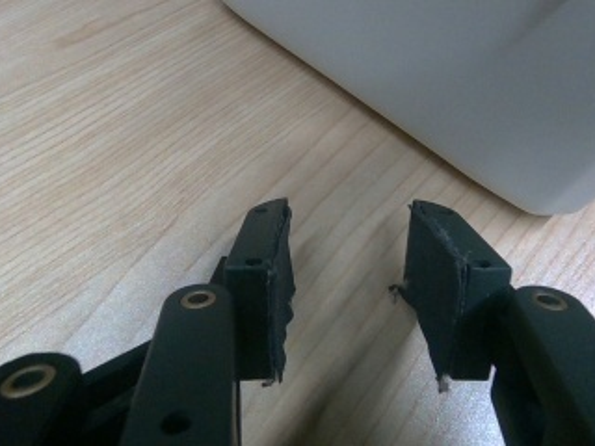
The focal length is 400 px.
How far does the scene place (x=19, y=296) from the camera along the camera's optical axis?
0.11m

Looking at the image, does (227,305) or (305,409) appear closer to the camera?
(227,305)

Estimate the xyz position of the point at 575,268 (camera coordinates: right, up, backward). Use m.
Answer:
(0.079, -0.013, -0.110)

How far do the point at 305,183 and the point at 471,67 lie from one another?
0.181 ft

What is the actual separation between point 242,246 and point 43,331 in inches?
2.55

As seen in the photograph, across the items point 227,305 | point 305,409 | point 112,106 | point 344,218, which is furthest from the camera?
point 112,106

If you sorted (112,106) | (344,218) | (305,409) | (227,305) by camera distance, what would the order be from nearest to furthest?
(227,305), (305,409), (344,218), (112,106)

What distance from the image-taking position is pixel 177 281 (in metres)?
0.11

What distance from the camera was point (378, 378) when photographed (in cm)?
9.8

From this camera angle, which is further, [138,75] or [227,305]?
[138,75]

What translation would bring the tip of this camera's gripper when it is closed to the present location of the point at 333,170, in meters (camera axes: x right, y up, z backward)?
(-0.003, 0.023, -0.014)

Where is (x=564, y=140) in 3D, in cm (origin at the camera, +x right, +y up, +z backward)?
(6.0, 1.9, -8.8)

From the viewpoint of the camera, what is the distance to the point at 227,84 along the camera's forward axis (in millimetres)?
144

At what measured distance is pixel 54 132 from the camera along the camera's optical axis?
0.441 feet

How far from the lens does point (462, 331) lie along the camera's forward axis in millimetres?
72

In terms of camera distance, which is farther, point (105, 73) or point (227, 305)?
point (105, 73)

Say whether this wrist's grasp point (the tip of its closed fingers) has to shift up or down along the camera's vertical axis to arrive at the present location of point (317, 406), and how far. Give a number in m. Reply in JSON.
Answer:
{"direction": "down", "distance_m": 0.037}

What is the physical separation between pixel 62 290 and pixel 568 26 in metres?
0.13

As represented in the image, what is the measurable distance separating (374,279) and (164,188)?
0.224 ft

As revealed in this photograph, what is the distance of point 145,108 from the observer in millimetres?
139

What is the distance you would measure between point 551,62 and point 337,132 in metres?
0.07

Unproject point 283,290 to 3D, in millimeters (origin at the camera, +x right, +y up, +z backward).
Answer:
(-3, -14, -82)

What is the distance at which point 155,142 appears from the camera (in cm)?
13.2

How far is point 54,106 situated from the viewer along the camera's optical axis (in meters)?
0.14

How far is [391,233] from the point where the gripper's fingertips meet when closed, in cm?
1.4

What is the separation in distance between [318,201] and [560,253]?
0.07m

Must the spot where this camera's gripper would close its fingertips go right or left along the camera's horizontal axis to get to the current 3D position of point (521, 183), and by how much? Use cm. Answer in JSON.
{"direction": "right", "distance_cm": 4.5}
